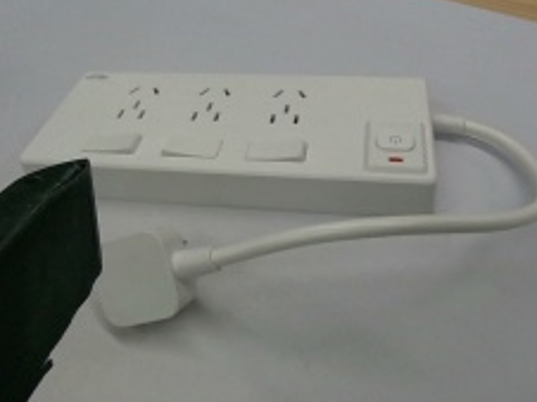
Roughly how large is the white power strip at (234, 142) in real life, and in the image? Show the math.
Actual size ≈ 20.9 cm
Edges: (34, 139), (431, 146)
Apparent size = √((431 − 34)² + (146 − 139)²) = 397 px
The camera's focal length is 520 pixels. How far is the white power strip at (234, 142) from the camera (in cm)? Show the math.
Depth = focal length × actual size ÷ apparent size = 520 × 20.9 ÷ 397 = 27.4 cm
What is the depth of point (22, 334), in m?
0.07
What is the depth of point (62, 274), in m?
0.08
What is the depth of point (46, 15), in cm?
45.9
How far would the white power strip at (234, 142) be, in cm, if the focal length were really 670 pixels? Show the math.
Depth = focal length × actual size ÷ apparent size = 670 × 20.9 ÷ 397 = 35.3 cm
